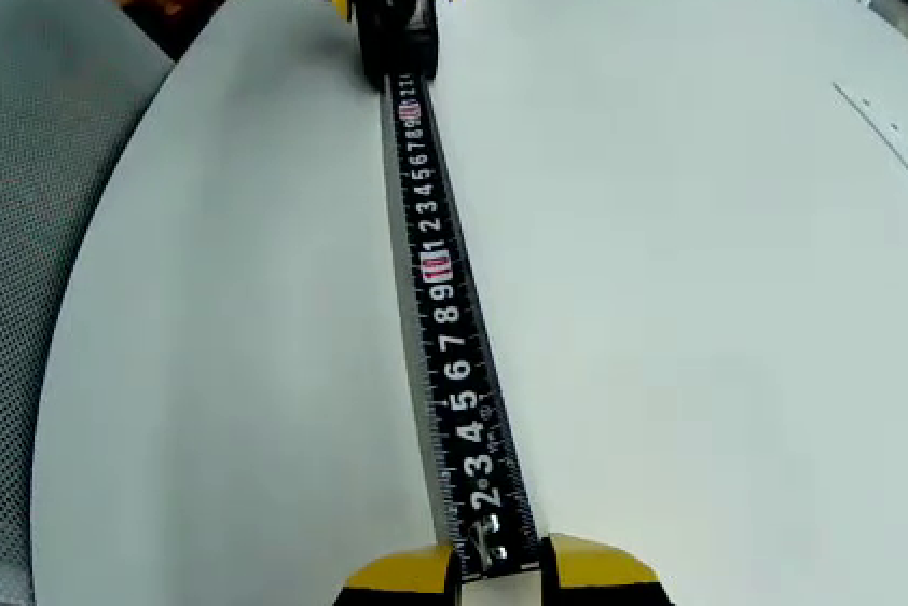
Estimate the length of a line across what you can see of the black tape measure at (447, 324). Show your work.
Physical size: about 2.6 cm
Endpoints: (405, 335), (481, 317)
Apparent size = sqrt((481 - 405)^2 + (335 - 317)^2) = 78 px
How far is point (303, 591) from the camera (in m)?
0.118
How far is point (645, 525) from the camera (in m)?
0.129
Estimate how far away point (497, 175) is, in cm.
19.9
